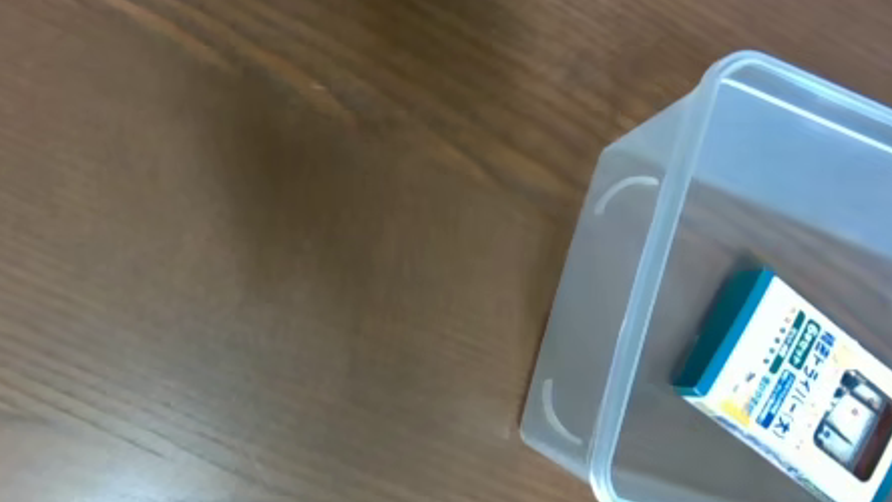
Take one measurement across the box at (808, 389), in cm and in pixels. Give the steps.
True size ≈ 8.1 cm
Opposite edges: (761, 454), (848, 336)
Apparent size = √((848 − 761)² + (454 − 336)²) = 147 px
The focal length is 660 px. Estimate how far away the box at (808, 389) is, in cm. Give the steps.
Distance from the camera = focal length × true size / apparent size = 660 × 8.1 / 147 = 36.4 cm
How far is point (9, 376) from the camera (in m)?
0.286
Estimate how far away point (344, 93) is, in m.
0.312
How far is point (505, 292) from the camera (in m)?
0.332
